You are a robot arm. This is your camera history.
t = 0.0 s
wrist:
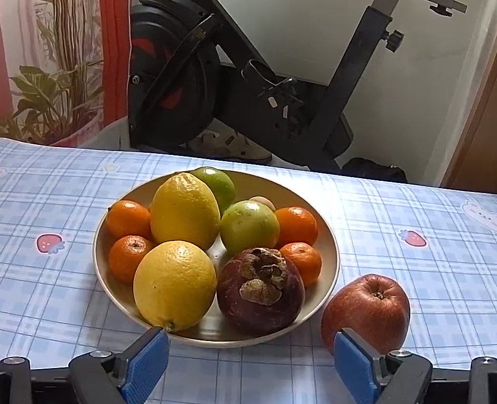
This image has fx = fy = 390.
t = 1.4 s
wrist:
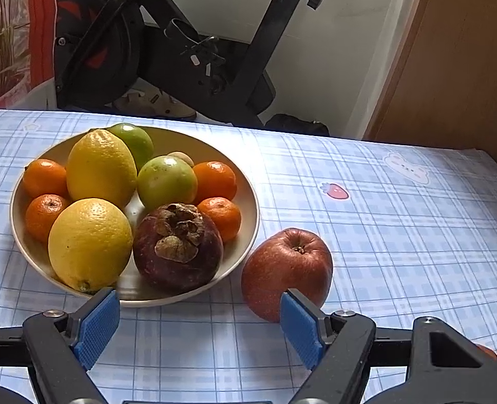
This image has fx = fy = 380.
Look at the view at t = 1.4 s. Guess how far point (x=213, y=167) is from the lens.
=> 31.3cm.
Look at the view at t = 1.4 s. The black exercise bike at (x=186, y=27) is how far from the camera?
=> 79.7cm.
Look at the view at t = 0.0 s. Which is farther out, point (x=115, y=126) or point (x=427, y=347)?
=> Point (x=115, y=126).
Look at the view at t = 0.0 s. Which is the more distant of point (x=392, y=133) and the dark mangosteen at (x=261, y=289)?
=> Point (x=392, y=133).
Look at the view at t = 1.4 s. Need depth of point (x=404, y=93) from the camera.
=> 56.4cm.
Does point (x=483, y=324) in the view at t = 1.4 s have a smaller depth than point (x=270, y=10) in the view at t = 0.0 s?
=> Yes.
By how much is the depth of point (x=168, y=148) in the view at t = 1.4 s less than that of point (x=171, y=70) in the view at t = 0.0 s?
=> 73.1cm.
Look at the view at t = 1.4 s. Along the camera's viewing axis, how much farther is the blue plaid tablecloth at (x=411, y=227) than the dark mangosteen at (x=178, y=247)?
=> 15.3cm.
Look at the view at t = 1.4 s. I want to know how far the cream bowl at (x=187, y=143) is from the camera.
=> 35.2cm.
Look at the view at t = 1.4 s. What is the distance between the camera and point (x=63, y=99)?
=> 111.5cm.
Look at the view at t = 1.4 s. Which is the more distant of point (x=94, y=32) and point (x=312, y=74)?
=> Point (x=312, y=74).
